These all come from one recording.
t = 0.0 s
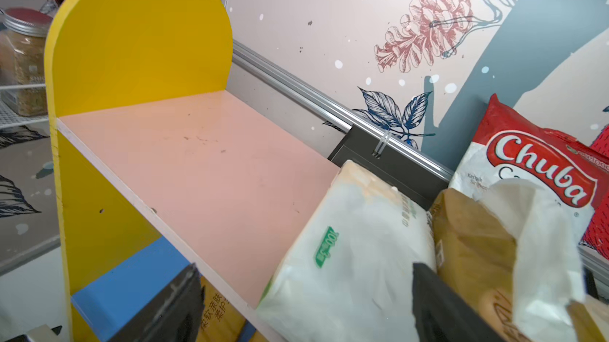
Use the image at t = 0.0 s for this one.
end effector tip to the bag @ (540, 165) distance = 41.5cm.
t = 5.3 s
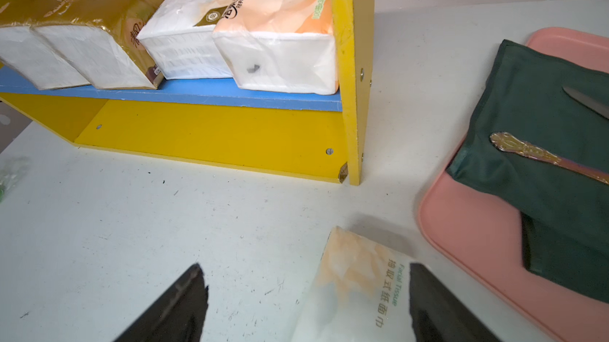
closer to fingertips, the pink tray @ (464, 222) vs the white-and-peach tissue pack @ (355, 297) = The white-and-peach tissue pack.
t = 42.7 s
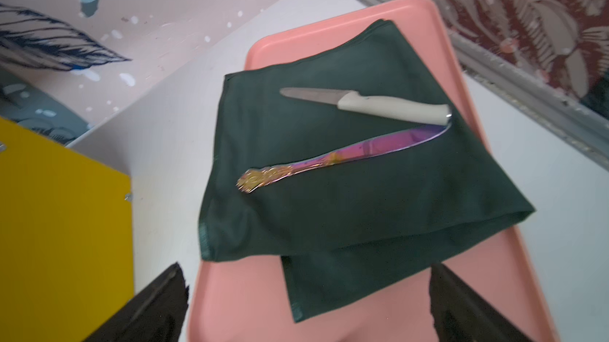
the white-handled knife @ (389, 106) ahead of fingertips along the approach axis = 17.4cm.
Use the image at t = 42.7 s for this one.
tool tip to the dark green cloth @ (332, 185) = 14.6cm.
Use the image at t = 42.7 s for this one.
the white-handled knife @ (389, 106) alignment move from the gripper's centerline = 8.5cm right / 0.1cm up.
